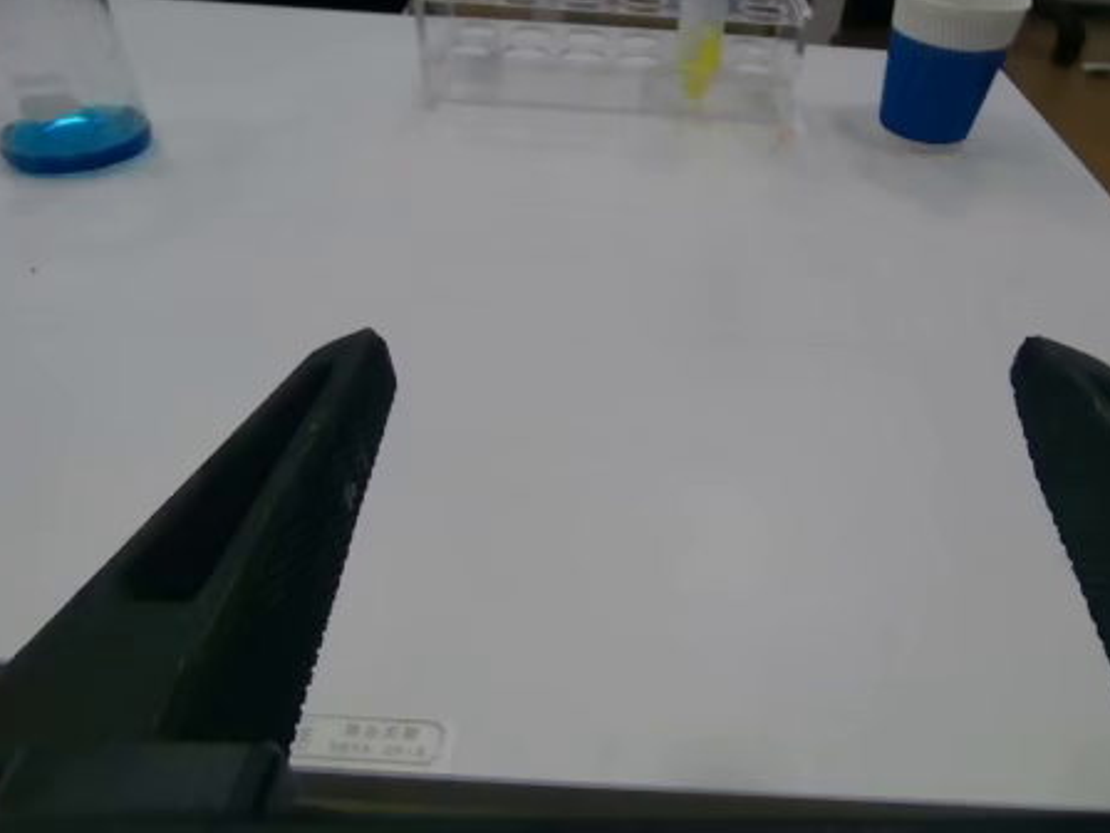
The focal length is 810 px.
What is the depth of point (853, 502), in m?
0.298
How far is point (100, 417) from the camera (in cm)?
30.3
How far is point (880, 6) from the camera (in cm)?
293.0
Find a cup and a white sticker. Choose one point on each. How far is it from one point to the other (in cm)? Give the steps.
Cup: at (960, 13), depth: about 45.7 cm
White sticker: at (338, 737), depth: about 22.1 cm
Difference across the image: about 41.1 cm
Depth difference = 45.7 - 22.1 = 23.6 cm
Straight-line distance = sqrt(difference across the image^2 + depth difference^2) = sqrt(41.1^2 + 23.6^2) = 47.4 cm
